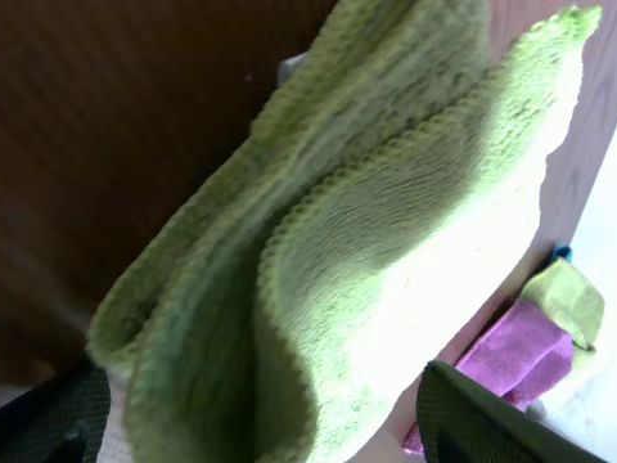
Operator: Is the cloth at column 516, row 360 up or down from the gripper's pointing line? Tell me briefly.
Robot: It's down in the gripper's frame.
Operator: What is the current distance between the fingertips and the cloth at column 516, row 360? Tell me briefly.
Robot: Something like 393 mm.
